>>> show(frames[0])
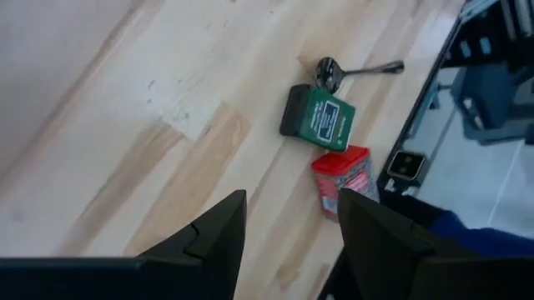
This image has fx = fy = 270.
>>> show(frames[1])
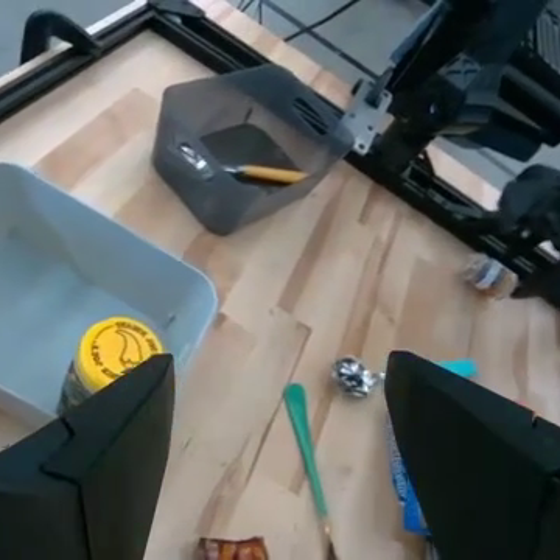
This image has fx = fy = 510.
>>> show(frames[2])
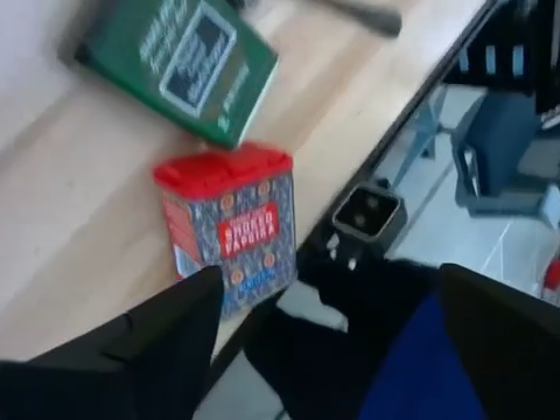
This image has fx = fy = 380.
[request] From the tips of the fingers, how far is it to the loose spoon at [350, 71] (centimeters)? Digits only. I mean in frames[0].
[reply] 29.0
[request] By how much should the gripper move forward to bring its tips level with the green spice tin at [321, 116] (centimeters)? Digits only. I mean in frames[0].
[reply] 19.8
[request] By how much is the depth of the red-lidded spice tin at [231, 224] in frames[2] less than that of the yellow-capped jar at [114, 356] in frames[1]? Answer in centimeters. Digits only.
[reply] 9.3
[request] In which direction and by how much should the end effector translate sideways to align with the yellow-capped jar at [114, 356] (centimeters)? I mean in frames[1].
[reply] 8.0 to the left
